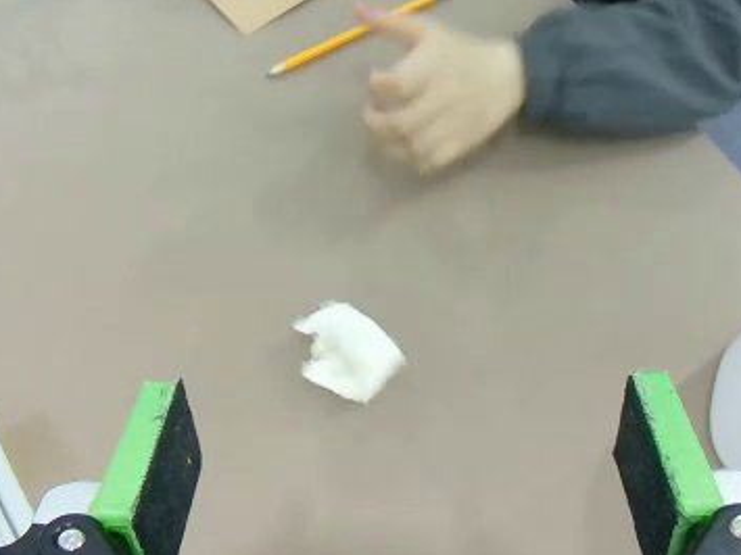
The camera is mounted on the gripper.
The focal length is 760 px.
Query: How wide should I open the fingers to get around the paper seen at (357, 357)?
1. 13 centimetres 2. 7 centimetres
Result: 2
